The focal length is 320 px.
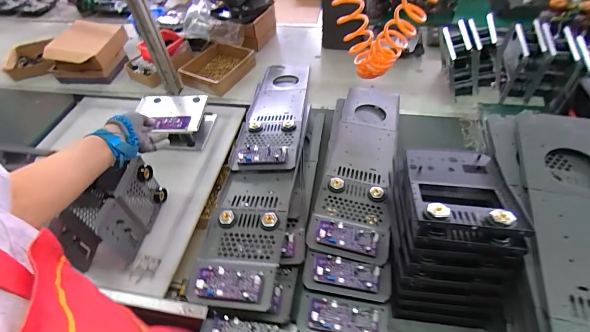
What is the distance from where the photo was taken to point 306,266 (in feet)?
1.917

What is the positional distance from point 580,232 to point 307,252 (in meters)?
0.423

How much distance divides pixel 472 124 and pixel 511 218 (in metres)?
0.488

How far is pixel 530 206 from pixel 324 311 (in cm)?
37.4

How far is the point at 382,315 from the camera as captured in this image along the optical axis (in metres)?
0.539

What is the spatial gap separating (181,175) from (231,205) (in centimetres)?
24.4

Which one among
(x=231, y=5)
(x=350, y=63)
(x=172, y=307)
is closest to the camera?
(x=172, y=307)

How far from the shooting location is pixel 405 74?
105.8 centimetres

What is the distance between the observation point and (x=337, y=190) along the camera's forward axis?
68.9cm

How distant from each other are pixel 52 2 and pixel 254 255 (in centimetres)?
189.6

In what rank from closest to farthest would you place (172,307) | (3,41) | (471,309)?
(471,309)
(172,307)
(3,41)

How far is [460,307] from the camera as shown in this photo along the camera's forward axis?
52.0 centimetres

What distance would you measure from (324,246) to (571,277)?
36.2 centimetres

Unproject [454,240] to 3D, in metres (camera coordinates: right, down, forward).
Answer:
(0.231, 0.108, 0.461)

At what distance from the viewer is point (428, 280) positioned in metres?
0.505

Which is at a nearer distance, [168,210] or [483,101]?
[168,210]

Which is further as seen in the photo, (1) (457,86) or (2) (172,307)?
(1) (457,86)

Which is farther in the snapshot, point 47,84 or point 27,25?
point 27,25

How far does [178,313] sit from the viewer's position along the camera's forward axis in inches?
24.05

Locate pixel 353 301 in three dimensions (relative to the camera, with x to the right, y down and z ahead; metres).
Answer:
(0.102, 0.234, 0.552)

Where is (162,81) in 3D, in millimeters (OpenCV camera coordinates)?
(-449, -285, 1075)

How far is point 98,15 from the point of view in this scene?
1608 millimetres

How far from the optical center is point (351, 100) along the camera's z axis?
93.8 cm
